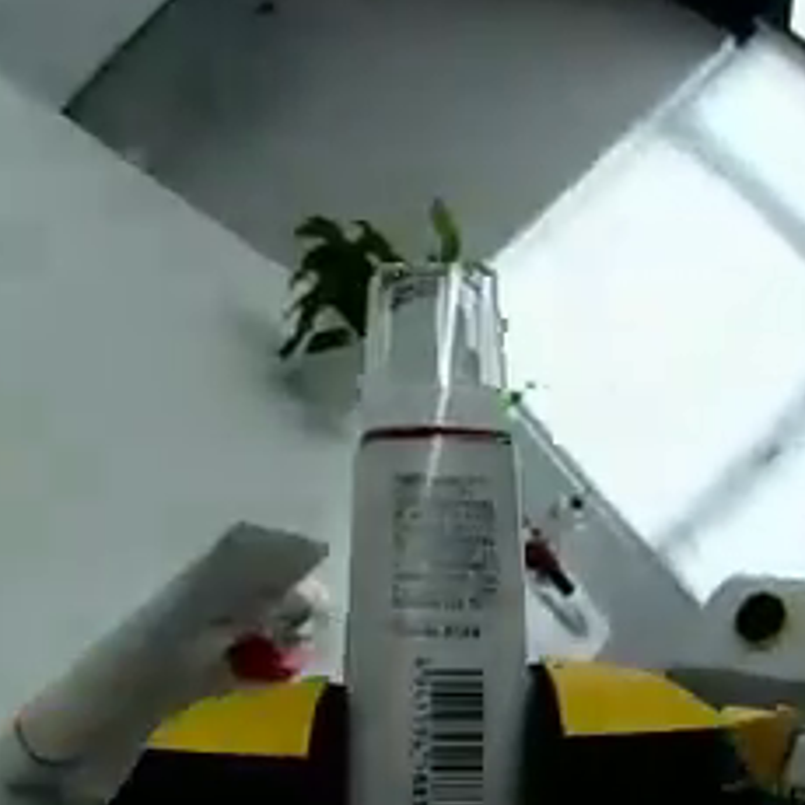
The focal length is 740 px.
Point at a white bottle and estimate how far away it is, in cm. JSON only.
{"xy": [432, 631], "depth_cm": 10.1}
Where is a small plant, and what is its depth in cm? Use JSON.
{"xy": [330, 274], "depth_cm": 114.7}
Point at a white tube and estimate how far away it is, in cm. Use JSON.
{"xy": [162, 649], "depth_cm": 23.5}
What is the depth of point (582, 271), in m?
2.664
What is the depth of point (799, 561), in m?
2.133
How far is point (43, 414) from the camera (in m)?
0.511
